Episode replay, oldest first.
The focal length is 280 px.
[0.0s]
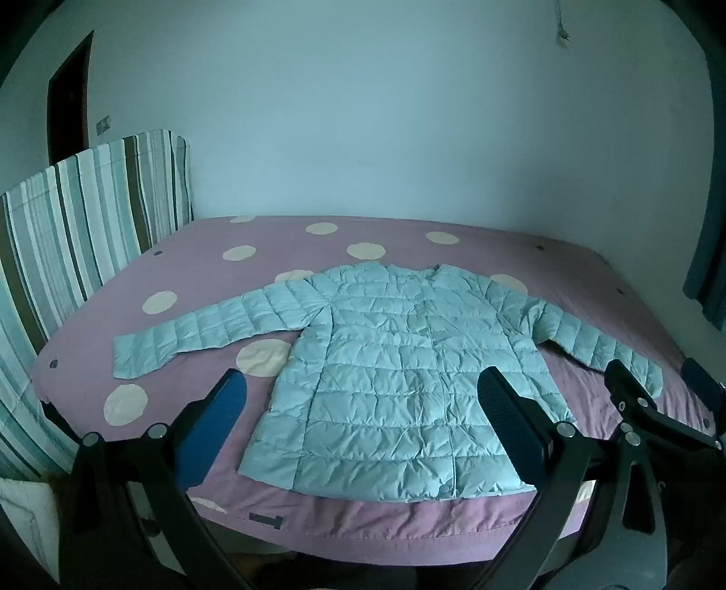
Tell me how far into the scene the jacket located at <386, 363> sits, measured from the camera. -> 40.0 centimetres
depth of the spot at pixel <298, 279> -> 60.2 centimetres
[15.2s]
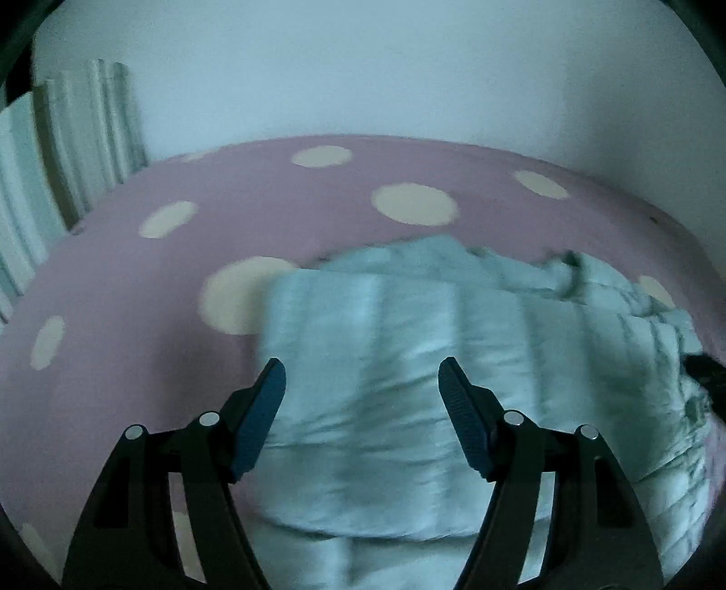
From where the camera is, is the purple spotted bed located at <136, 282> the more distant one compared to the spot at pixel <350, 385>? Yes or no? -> yes
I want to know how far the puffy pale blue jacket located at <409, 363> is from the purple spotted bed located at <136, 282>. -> 33.1 centimetres
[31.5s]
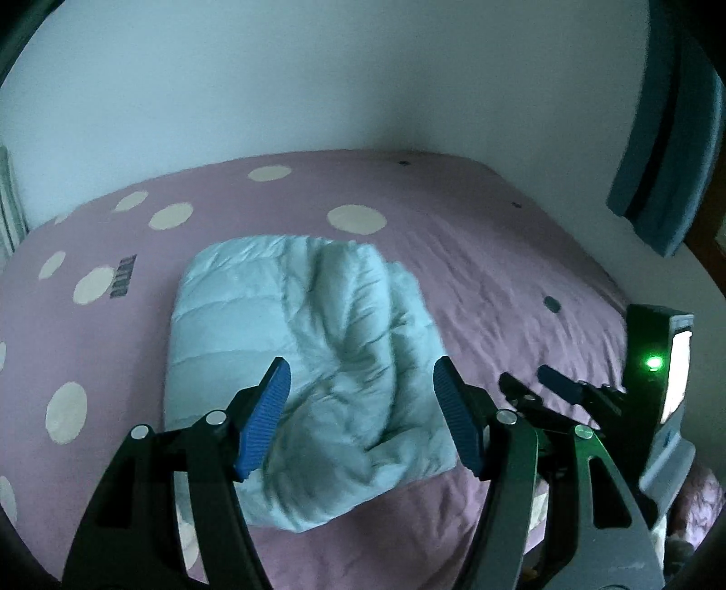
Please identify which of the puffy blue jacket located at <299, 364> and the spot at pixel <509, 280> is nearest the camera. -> the puffy blue jacket located at <299, 364>
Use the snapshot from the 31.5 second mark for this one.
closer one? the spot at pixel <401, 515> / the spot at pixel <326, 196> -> the spot at pixel <401, 515>
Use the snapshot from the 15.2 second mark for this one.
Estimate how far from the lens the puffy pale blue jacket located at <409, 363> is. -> 18.1 centimetres
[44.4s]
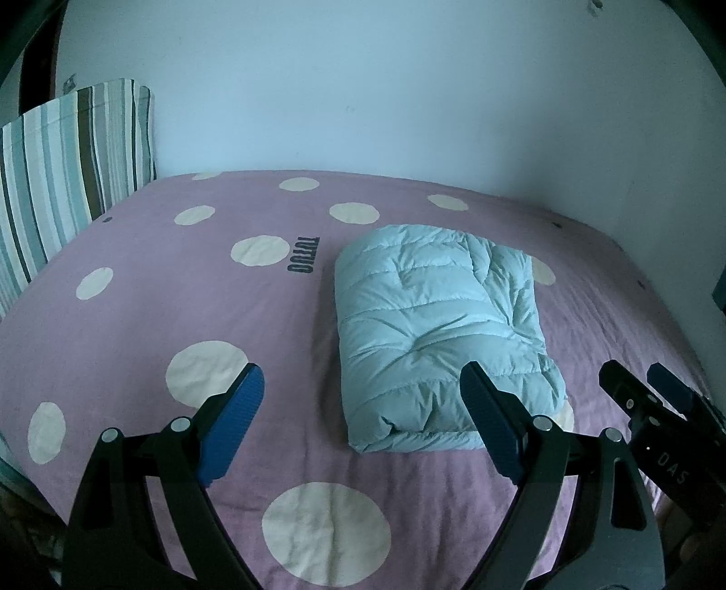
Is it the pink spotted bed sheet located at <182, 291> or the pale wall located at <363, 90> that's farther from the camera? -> the pale wall
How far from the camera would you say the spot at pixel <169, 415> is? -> 20.1 centimetres
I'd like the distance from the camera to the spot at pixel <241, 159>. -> 79.3 centimetres
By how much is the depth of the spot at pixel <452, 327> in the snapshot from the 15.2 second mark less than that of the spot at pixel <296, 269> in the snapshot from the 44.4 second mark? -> 19.9 centimetres
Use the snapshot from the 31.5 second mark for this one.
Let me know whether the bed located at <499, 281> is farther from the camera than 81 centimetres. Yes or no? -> no
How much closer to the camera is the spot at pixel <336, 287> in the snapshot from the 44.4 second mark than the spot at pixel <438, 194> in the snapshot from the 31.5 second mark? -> 31.1 centimetres
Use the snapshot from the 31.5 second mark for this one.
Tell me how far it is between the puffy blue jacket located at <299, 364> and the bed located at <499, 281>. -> 35.7 centimetres
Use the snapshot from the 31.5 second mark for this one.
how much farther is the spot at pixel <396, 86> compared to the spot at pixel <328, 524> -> 49.9 centimetres
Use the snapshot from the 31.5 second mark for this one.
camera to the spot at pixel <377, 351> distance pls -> 19.7 centimetres
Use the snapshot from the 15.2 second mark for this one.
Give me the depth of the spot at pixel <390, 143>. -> 50.1 centimetres
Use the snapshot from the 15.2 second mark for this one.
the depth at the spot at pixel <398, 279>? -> 22.7 centimetres
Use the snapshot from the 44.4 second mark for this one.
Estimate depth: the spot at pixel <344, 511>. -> 17.0 centimetres
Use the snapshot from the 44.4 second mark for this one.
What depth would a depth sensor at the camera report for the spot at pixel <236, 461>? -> 19.1 centimetres
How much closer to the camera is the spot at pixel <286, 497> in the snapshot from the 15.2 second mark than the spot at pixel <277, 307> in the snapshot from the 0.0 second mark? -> 39.7 centimetres
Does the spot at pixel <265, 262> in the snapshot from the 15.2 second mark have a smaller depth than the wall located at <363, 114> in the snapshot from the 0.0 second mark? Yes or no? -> yes
